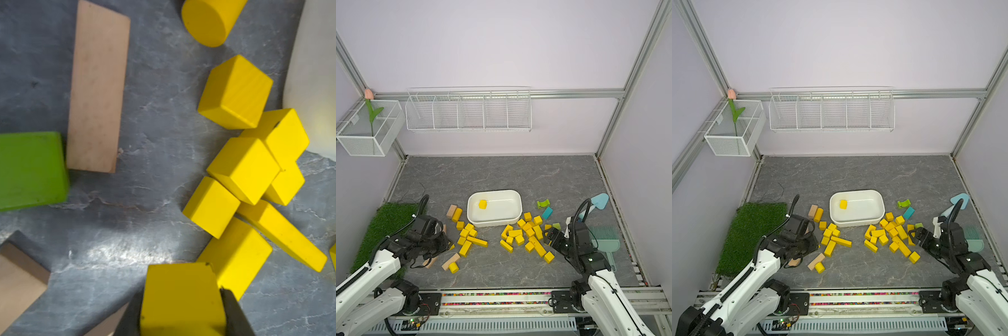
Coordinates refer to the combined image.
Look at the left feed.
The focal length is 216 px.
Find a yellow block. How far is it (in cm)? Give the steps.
Pixel: (181, 322)
Endpoints: (140, 319), (226, 319)
Size in pixels = 226 - 140 = 86 px
Actual size: about 2.8 cm
Depth = focal length * actual size / size in pixels = 216 * 2.8 / 86 = 7.0 cm
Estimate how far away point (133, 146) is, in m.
0.135
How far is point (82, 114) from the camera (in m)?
0.108
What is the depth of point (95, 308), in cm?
14.3
